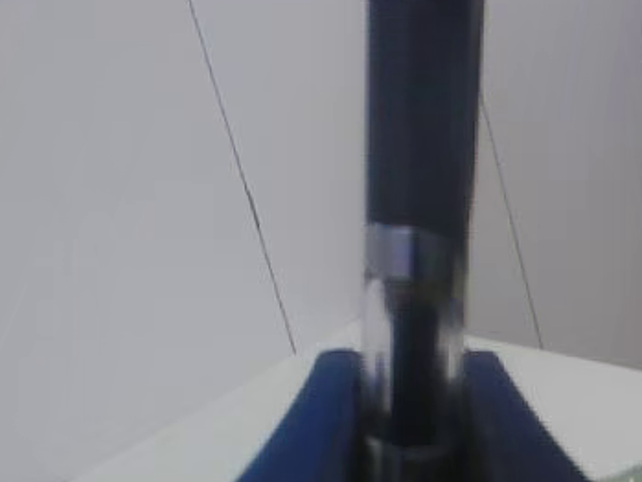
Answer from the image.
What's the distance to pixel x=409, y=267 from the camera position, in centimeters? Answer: approx. 8.6 cm
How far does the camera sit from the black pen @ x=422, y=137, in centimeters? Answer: approx. 8.4 cm
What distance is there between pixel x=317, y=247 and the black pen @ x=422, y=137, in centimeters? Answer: approx. 101.9 cm
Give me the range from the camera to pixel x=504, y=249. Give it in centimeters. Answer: approx. 127.2 cm
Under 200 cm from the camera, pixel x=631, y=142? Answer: yes
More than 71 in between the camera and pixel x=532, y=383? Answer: no
